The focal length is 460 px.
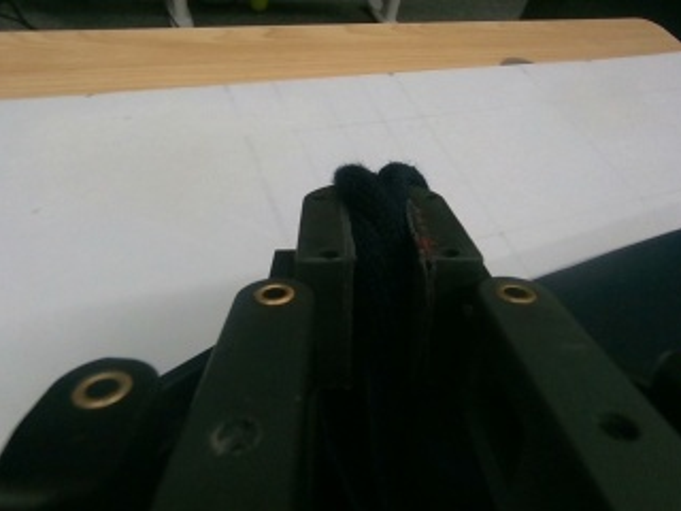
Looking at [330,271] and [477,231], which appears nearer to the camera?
[330,271]

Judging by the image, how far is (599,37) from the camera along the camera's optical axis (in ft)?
1.57

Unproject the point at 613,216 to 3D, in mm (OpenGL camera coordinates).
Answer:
(176, 25, -293)

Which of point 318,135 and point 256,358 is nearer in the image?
point 256,358

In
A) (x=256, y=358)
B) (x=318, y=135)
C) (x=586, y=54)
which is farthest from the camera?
(x=586, y=54)

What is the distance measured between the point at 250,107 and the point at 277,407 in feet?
0.85

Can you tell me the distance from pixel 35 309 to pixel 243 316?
161 mm

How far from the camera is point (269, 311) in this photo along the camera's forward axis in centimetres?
7.3

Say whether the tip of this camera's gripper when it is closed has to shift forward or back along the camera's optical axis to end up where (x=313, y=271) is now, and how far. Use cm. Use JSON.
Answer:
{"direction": "back", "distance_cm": 2.5}

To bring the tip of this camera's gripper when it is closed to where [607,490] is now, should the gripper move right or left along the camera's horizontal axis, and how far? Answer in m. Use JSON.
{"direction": "right", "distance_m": 0.020}

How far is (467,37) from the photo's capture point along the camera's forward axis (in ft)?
1.40

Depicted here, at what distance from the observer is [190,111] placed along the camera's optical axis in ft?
0.90

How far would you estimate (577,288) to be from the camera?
0.752 feet

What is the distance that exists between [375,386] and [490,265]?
17.8 cm

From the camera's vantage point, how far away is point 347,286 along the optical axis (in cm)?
8.3

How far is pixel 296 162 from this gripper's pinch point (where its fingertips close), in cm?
16.8

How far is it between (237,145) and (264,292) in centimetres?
20.4

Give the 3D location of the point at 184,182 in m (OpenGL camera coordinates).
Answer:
(-0.082, 0.038, -0.242)

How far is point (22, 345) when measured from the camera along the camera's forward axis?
18.0 centimetres

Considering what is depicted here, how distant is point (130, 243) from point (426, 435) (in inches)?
6.88

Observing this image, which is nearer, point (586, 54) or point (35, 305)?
point (35, 305)

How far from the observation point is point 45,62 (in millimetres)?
300

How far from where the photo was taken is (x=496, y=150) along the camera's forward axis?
30.9 centimetres

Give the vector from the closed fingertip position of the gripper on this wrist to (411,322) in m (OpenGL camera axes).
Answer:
(0.008, -0.018, 0.016)

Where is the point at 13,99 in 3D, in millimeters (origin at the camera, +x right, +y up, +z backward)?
(-178, 85, -252)

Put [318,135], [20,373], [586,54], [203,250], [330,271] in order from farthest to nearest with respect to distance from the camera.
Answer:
[586,54]
[318,135]
[203,250]
[20,373]
[330,271]

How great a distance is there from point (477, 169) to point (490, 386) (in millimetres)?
243
